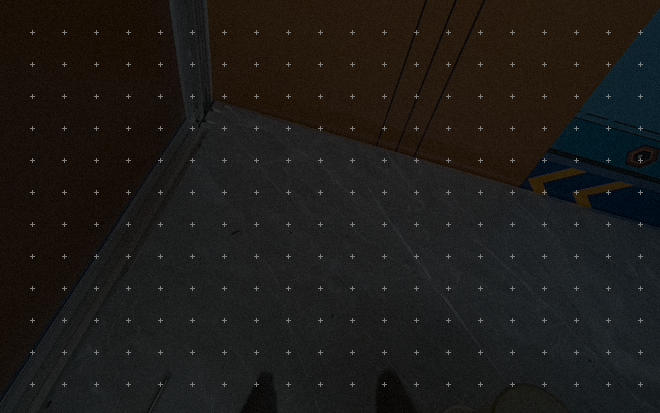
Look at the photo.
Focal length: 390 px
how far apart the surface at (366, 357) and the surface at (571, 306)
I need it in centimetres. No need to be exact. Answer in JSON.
{"result_cm": 32}
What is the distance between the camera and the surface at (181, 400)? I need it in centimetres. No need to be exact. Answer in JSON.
{"result_cm": 43}
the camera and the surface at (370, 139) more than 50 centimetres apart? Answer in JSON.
{"result": true}
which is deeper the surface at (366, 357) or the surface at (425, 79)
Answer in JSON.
{"result": "surface at (425, 79)"}
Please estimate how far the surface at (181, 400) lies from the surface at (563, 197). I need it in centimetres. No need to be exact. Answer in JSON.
{"result_cm": 70}
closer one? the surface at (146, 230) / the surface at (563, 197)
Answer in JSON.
{"result": "surface at (146, 230)"}
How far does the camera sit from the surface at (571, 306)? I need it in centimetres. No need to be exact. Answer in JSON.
{"result_cm": 58}
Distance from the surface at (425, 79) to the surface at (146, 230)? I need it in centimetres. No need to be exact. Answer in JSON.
{"result_cm": 46}
